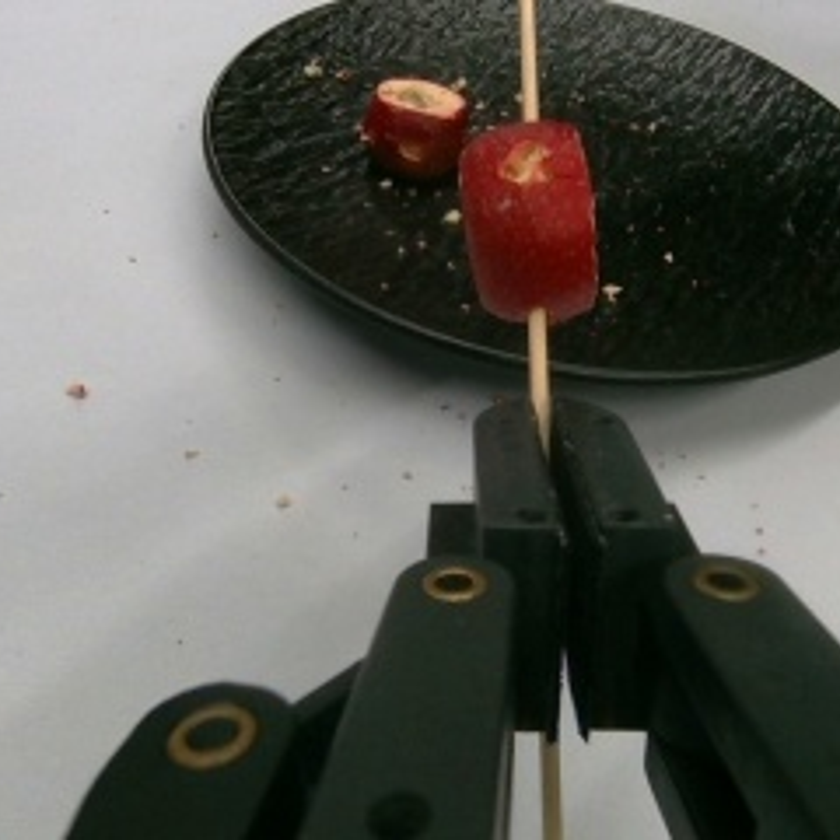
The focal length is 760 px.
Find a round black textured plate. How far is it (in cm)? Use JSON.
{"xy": [754, 211], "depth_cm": 23.2}
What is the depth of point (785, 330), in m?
0.183
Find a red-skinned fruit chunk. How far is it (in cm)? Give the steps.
Location: (526, 173)
Opposite edges: (522, 123), (533, 305)
Span in the image = √((533 - 522)² + (305 - 123)²) = 182 px
Actual span ≈ 2.6 cm
Depth = focal length × actual span / span in the image = 760 × 2.6 / 182 = 10.9 cm
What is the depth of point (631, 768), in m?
0.131
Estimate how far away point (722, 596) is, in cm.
6.8
